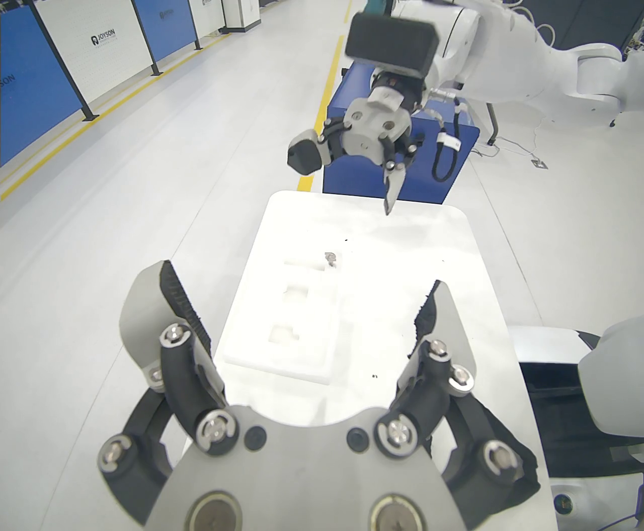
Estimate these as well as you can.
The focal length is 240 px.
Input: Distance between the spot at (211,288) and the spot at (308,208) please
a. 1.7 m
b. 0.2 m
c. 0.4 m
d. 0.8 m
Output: d
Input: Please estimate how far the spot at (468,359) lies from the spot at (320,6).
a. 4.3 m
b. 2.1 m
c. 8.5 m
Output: c
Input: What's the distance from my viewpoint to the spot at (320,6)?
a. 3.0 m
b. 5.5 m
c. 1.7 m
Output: b
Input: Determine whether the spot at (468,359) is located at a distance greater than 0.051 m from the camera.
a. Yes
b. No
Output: a
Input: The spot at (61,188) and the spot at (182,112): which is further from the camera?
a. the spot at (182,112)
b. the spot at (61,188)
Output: a
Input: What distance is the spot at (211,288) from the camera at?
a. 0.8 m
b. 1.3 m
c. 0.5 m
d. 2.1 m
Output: b
